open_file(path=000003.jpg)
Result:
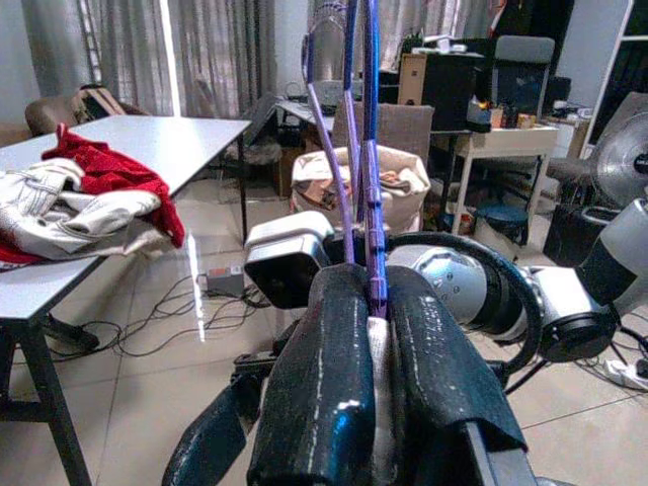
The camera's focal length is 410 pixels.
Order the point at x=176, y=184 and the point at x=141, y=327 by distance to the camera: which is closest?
point at x=176, y=184

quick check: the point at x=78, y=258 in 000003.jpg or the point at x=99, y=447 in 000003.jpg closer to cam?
point at x=78, y=258 in 000003.jpg

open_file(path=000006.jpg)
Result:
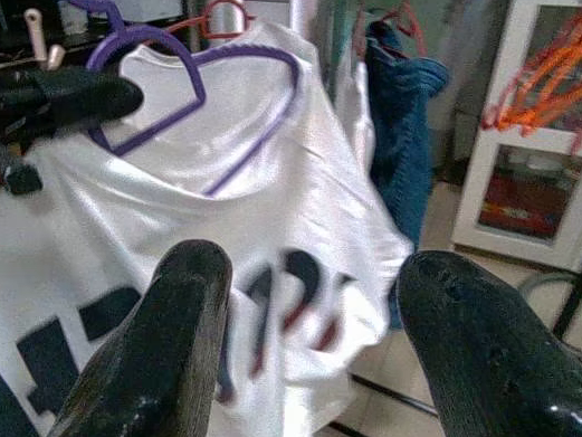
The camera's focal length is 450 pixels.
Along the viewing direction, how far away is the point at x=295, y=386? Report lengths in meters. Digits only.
0.455

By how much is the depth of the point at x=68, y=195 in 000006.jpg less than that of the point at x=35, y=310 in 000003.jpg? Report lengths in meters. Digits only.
0.251

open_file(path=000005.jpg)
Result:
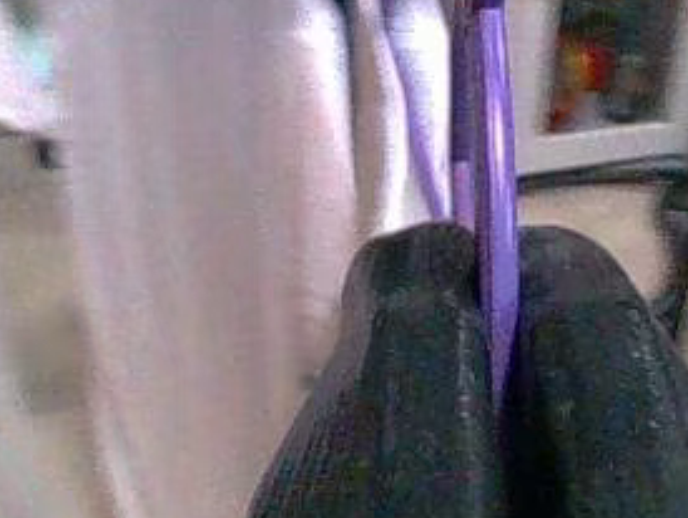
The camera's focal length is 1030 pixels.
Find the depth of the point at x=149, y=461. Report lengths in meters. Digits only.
0.802

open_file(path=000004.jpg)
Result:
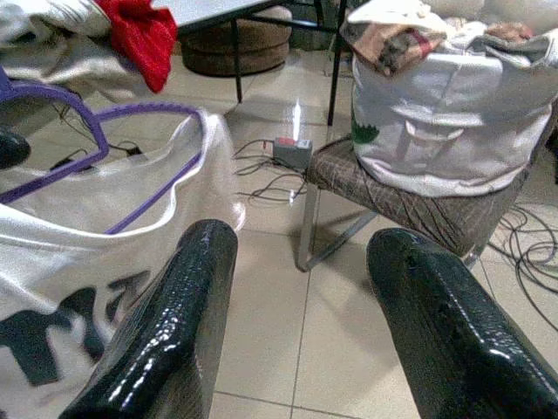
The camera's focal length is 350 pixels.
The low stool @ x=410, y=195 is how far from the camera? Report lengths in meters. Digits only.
0.684

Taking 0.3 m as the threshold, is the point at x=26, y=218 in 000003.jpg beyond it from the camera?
yes

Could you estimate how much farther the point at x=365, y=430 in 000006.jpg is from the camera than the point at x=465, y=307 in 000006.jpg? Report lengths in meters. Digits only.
0.866

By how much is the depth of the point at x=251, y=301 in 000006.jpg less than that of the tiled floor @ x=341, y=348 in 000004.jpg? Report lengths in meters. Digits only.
0.452

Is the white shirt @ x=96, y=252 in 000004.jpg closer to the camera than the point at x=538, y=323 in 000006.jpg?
no

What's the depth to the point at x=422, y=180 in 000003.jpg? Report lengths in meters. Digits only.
1.111

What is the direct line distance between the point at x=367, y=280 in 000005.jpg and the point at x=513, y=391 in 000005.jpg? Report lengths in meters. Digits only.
0.016

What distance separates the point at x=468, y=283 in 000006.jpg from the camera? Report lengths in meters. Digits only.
0.079

